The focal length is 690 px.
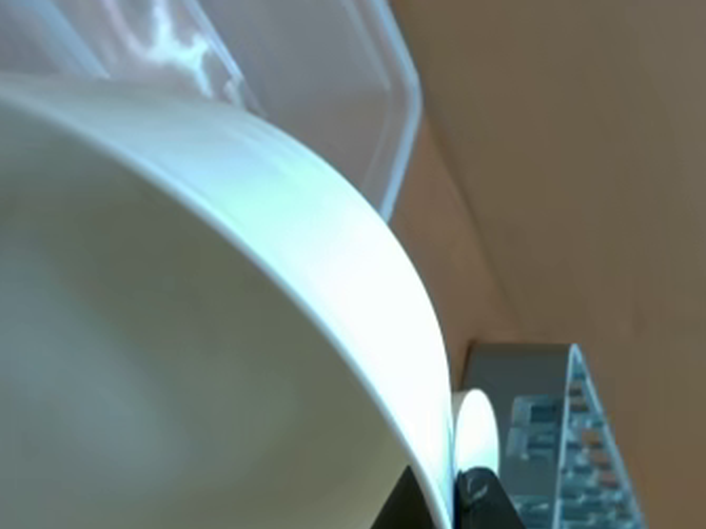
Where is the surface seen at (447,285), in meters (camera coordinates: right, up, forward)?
(0.090, -0.020, 0.637)

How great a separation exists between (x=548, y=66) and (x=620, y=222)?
7.37 inches

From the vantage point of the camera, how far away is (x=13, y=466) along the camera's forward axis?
0.140 metres

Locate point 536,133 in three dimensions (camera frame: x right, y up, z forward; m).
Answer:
(0.170, 0.121, 0.616)

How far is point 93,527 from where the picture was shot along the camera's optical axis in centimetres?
14.3

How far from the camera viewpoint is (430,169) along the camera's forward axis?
24.81 inches

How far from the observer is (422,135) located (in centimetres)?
62.5

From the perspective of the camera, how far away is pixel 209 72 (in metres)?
0.383

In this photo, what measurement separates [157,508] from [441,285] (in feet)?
1.636

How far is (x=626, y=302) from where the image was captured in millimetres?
735

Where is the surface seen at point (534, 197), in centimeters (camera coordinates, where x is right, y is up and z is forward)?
(18.2, 6.8, 66.9)

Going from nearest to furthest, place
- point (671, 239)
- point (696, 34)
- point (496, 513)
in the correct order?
point (496, 513) → point (696, 34) → point (671, 239)

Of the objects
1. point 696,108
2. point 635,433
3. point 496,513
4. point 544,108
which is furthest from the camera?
point 635,433

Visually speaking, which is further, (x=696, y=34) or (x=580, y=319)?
(x=580, y=319)

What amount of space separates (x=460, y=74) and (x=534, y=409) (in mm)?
306

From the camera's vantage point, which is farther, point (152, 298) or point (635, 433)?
point (635, 433)

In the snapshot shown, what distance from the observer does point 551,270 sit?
28.93 inches

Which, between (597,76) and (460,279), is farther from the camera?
(460,279)

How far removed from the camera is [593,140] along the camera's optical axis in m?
0.600

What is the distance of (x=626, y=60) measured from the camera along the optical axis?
537 mm

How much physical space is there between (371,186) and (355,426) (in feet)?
0.739

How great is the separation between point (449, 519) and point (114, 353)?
0.086 meters

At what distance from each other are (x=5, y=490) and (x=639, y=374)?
0.805m
